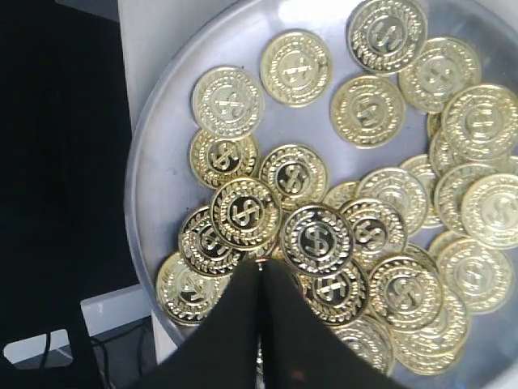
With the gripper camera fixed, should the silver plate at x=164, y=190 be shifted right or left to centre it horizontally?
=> right
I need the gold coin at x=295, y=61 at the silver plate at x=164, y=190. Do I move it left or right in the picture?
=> left
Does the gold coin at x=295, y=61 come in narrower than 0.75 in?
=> no
